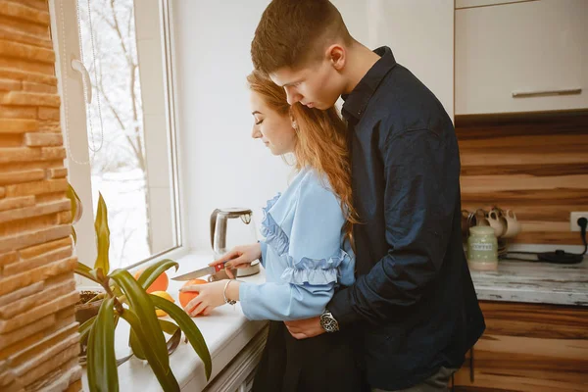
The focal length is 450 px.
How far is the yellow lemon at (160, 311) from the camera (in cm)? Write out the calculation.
Endpoints: (159, 290), (166, 316)
True span ~ 6.9 cm
Span in pixels = sqrt((166 - 159)**2 + (316 - 290)**2) = 27 px
Distance from the camera = focal length * true span / span in pixels = 450 * 6.9 / 27 = 115.0 cm
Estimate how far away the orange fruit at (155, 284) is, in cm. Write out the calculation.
Endpoints: (134, 277), (168, 282)
True span ~ 10.1 cm
Span in pixels = sqrt((168 - 134)**2 + (282 - 277)**2) = 34 px
Distance from the camera = focal length * true span / span in pixels = 450 * 10.1 / 34 = 133.7 cm
